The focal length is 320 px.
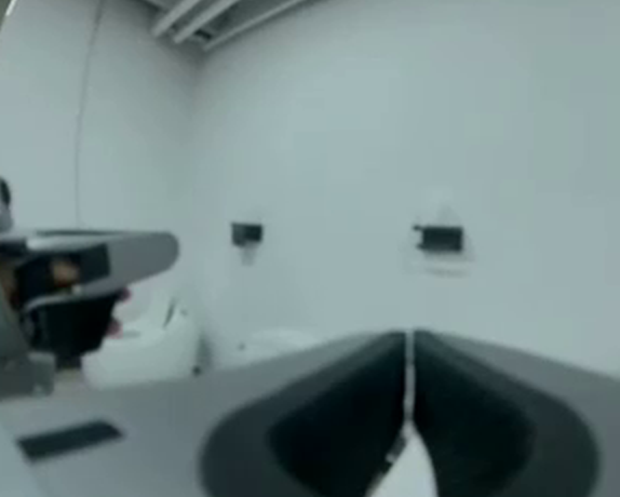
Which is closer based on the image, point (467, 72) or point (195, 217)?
point (467, 72)

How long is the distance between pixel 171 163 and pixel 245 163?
956 millimetres

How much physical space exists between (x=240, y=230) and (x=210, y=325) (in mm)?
777

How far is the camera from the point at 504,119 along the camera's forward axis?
0.981m

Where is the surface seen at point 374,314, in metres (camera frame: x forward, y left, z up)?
(1.385, -0.265, -0.285)

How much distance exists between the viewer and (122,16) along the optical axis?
7.337 ft

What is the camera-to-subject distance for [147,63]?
2.450 metres

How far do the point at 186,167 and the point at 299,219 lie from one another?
145.8 centimetres

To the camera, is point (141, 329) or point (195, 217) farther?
point (195, 217)

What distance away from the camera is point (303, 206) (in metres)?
1.696

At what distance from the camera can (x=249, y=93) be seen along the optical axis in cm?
213.6

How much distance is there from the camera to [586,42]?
0.730 meters

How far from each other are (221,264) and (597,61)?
228.4 cm

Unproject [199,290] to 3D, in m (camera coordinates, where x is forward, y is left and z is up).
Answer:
(2.400, 0.777, -0.305)

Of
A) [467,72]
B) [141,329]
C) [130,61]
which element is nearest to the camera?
[467,72]

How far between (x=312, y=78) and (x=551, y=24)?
1.288m

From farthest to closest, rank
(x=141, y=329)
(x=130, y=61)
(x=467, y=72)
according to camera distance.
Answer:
(x=130, y=61)
(x=141, y=329)
(x=467, y=72)

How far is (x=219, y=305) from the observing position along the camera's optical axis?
2.215 m

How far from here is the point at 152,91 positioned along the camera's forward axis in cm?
250.5

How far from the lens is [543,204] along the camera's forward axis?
900 mm

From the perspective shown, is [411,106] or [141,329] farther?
[141,329]

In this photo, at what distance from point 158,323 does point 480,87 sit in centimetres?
209.5

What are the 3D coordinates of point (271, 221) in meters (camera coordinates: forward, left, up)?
(1.871, 0.219, 0.147)
